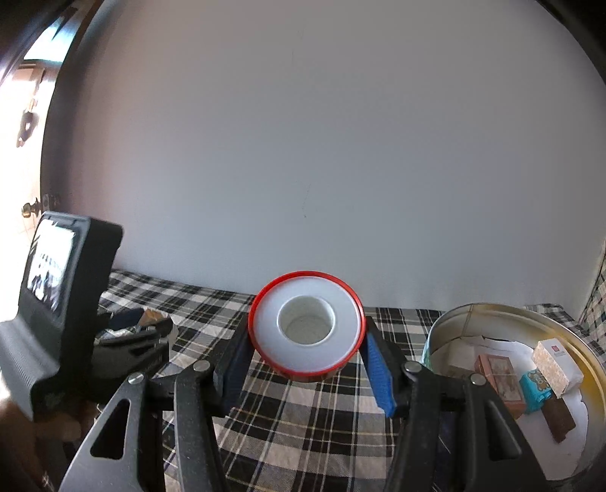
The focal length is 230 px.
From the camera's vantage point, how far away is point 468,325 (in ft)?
0.783

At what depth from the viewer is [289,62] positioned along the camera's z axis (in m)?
0.265

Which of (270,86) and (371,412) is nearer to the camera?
(371,412)

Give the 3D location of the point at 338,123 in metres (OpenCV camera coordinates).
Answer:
(0.048, -0.197, 0.290)

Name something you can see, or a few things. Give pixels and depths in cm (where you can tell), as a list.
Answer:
- round metal tin [473,314]: 23.5 cm
- red-rimmed white tape roll [306,325]: 10.6 cm
- knob [27,209]

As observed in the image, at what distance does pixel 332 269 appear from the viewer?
1.178ft

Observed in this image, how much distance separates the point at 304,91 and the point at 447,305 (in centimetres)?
41.7

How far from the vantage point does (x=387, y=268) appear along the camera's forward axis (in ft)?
1.128

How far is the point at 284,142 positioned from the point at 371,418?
36.0 cm

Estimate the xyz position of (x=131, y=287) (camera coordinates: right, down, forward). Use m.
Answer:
(-0.352, 0.054, 0.373)

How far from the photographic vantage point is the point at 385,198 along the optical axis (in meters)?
0.313

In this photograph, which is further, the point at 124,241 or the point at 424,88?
the point at 124,241

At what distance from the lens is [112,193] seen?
396 mm

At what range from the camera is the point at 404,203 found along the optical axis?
31.0cm

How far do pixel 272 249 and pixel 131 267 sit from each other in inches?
14.46

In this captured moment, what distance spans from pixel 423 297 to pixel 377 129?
0.892 ft

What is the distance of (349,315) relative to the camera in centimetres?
10.2

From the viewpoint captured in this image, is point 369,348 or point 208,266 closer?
point 369,348
